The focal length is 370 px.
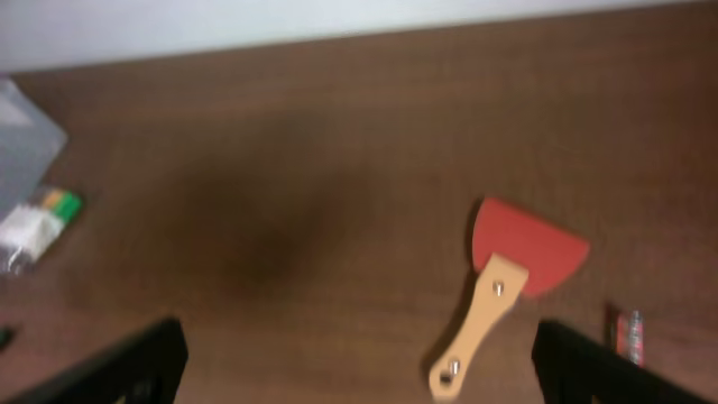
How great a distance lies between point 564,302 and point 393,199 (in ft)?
0.610

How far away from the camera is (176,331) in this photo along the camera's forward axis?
9.1cm

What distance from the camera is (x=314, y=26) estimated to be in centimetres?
54.9

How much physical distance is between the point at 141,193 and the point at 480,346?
0.436 metres

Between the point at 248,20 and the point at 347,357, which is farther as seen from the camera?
the point at 248,20

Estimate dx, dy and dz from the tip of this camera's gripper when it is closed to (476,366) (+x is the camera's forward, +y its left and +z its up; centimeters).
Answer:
(20.6, -10.0, -10.3)

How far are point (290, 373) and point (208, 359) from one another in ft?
0.276

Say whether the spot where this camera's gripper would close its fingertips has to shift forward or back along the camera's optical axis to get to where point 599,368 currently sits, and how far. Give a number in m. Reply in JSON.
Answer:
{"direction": "back", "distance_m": 0.026}

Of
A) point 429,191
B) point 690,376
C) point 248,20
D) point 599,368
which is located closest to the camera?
point 599,368

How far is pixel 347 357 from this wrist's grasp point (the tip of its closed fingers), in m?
0.251

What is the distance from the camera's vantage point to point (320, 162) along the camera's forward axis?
0.439 meters

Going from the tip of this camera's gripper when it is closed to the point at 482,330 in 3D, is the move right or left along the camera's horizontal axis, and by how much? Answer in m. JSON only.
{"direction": "right", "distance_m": 0.105}

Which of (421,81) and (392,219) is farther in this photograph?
(421,81)

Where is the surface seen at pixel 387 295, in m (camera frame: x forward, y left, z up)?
(0.344, -0.030, -0.089)

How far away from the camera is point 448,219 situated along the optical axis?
1.217 ft

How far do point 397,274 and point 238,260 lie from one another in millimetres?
172

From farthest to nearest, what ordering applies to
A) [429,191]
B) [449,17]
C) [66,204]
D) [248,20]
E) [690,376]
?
[248,20], [449,17], [66,204], [429,191], [690,376]

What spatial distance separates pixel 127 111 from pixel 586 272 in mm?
641

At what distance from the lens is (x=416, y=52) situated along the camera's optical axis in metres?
0.505

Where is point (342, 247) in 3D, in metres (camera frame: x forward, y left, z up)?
(0.377, 0.013, -0.048)

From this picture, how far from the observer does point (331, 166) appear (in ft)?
1.421

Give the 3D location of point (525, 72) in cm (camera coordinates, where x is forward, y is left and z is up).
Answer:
(45.1, -21.2, 16.0)

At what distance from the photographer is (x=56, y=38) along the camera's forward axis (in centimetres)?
61.9

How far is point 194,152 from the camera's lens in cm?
48.8

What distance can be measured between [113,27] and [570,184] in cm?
70.2

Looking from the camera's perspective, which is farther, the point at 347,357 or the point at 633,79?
the point at 633,79

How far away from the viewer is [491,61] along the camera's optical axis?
47.0 cm
